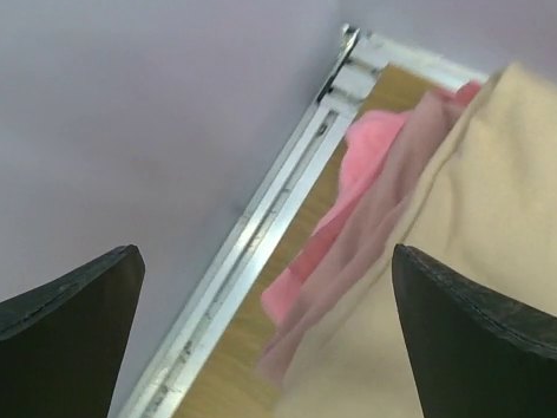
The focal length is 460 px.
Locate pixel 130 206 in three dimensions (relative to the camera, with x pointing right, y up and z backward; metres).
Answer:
(-0.092, 0.002, -0.286)

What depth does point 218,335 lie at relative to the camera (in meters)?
0.357

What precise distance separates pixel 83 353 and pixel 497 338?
9.0 centimetres

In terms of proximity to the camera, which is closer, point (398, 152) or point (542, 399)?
point (542, 399)

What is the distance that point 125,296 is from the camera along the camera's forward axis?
0.139 meters

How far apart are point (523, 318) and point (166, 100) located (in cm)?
22.8

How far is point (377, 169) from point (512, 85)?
0.280 feet

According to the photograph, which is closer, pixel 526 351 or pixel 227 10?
pixel 526 351

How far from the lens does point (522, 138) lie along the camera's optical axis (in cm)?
23.6

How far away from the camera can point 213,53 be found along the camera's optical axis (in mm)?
280

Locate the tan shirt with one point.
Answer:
(541, 211)

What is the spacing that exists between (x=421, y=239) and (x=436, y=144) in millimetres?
55

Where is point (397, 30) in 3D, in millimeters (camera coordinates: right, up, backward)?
(91, 137, -350)

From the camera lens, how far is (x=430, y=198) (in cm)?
24.8

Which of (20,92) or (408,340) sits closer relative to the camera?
(408,340)

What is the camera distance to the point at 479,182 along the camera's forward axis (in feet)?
0.798

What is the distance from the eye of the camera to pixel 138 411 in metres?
0.362

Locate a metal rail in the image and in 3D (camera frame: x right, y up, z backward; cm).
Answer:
(247, 258), at (-2.5, -3.9, -36.7)

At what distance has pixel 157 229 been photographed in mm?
322
